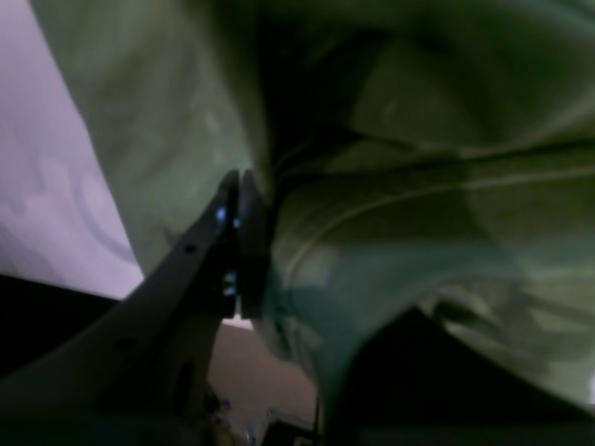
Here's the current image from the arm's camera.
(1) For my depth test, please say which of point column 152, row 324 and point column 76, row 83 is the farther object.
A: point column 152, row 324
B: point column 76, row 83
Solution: B: point column 76, row 83
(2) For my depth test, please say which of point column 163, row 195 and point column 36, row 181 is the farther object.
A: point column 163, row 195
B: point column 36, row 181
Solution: B: point column 36, row 181
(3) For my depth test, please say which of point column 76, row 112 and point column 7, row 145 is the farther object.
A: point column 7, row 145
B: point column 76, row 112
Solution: A: point column 7, row 145
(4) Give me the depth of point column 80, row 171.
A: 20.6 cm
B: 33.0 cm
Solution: A: 20.6 cm
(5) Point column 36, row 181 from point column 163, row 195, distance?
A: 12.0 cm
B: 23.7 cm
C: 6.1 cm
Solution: A: 12.0 cm
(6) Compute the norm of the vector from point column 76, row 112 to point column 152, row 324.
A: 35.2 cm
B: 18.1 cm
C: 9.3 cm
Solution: B: 18.1 cm
